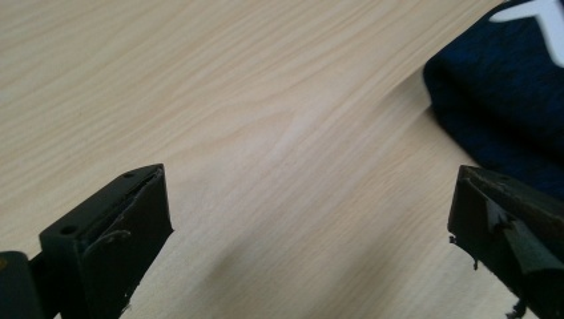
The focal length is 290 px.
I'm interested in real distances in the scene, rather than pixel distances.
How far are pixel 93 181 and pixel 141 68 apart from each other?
2.96 inches

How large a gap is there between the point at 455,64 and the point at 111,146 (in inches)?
6.62

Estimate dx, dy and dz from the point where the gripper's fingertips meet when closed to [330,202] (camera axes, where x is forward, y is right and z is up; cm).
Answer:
(1.8, 1.2, -1.2)

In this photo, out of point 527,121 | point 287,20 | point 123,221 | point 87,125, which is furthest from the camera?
point 287,20

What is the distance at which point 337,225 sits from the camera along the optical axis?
12.7cm

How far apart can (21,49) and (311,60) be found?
0.618ft

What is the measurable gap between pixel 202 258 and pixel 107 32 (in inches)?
6.63

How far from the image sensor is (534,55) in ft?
0.38

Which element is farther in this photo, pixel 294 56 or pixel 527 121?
pixel 294 56

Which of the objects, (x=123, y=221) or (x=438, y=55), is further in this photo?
(x=438, y=55)

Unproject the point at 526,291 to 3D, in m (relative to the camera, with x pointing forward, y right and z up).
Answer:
(0.062, 0.052, -0.028)

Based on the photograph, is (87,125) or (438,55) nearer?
(438,55)

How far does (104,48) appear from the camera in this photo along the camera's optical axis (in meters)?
0.18

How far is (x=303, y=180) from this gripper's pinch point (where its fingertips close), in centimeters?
2.3

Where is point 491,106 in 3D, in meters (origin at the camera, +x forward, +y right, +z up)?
(0.122, 0.089, 0.022)

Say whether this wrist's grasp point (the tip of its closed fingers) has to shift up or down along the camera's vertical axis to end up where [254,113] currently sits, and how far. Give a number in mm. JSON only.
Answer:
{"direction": "up", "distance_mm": 32}

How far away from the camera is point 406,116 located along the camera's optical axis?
0.500 ft

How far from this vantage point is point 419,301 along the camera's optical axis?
0.368ft

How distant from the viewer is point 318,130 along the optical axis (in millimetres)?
149

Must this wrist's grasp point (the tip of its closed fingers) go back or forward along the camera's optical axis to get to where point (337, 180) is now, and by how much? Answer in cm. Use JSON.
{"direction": "forward", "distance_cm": 2.3}

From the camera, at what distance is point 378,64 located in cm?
17.0

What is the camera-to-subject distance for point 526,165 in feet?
0.40

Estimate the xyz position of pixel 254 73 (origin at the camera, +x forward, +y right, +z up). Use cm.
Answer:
(17.0, -1.6, 5.1)

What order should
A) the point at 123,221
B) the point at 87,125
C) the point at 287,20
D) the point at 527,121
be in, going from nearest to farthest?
the point at 123,221, the point at 527,121, the point at 87,125, the point at 287,20

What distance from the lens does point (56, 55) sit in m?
0.18
